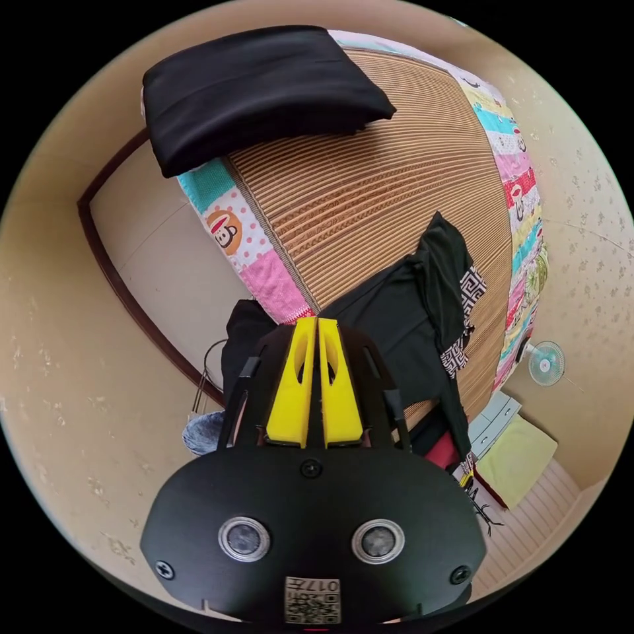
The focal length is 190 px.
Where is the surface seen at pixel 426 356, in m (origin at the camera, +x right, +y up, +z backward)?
(0.302, -0.094, -0.470)

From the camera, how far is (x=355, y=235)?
29.8cm

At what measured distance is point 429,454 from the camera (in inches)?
21.94

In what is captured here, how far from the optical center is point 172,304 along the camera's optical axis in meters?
0.791

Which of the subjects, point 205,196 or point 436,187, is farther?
point 436,187

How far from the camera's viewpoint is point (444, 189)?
0.311 m

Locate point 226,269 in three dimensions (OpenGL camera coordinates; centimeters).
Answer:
(-45.7, 26.3, -82.1)

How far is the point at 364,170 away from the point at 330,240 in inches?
5.85

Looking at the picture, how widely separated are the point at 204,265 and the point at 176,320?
34.1cm

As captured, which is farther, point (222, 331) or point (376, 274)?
point (222, 331)

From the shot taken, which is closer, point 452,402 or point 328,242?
point 328,242

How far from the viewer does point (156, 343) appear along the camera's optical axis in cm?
75.4

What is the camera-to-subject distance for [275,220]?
250 millimetres

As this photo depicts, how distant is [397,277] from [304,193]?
22.8 centimetres

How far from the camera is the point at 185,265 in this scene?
0.753m

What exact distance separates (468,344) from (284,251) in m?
0.728

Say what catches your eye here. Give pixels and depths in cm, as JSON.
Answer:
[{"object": "black long sleeve", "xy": [396, 317], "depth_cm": 37.8}]

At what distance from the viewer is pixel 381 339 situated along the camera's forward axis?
0.384 metres
